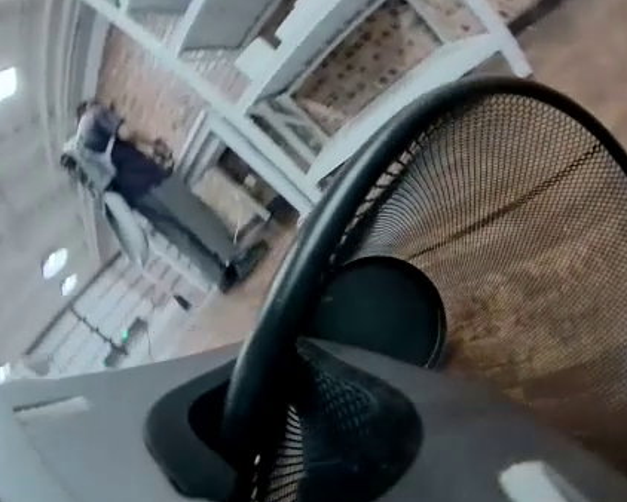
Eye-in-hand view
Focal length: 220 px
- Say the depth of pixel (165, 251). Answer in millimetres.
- 1468 mm
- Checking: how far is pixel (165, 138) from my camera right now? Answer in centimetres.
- 155.7 cm
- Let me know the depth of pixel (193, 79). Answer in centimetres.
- 69.9 cm
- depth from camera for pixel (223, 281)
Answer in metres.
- 1.216 m
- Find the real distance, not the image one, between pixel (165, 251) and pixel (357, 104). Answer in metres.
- 1.640 m
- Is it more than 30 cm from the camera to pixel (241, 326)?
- Yes
